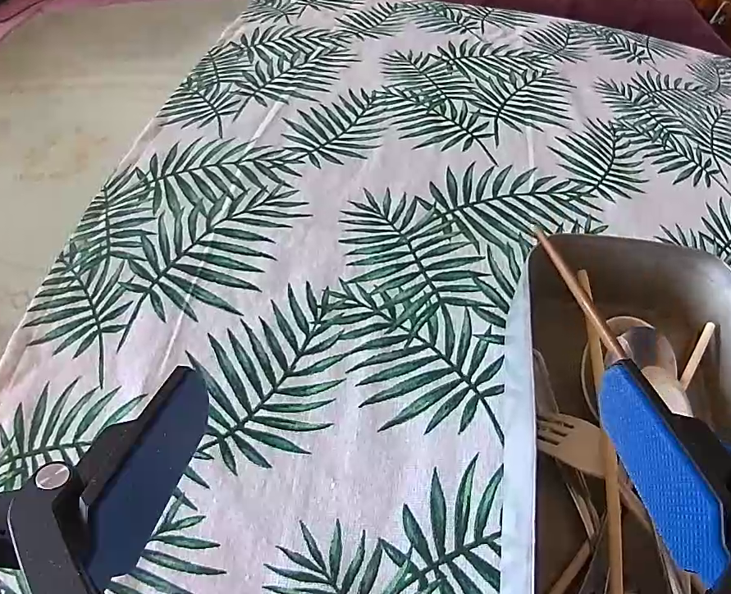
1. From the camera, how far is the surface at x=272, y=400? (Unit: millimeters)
Approximately 235 millimeters
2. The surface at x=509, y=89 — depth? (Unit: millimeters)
Approximately 402 millimeters
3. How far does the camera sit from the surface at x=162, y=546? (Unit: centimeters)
Approximately 19.0 centimeters
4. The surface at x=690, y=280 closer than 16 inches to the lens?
Yes
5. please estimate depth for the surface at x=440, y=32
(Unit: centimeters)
Approximately 47.2 centimeters
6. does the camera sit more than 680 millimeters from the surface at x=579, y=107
No
